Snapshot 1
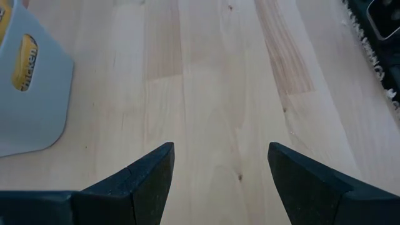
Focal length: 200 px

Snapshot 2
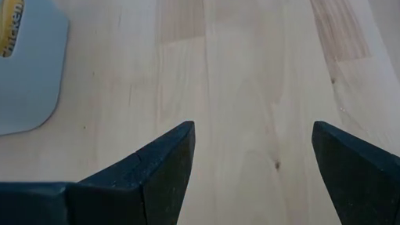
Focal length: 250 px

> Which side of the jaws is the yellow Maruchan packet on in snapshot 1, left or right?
left
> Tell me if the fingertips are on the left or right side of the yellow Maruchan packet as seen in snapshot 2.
right
